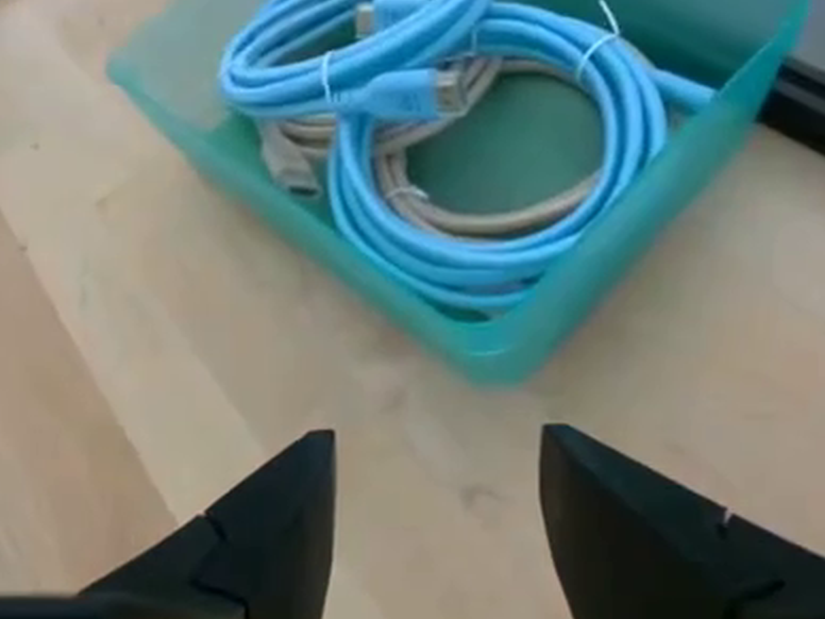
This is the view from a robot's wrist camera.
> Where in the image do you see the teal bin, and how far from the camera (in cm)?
653,192, 24.0 cm
